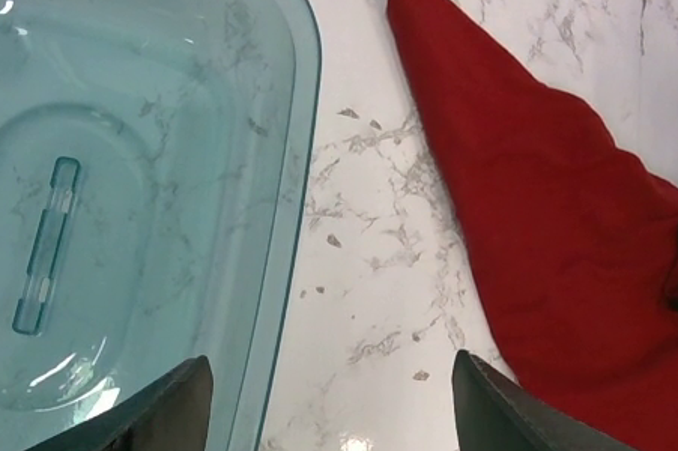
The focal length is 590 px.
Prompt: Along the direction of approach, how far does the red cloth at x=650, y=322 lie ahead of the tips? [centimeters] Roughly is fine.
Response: 16 cm

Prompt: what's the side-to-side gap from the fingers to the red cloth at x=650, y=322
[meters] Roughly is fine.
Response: Right: 0.22 m

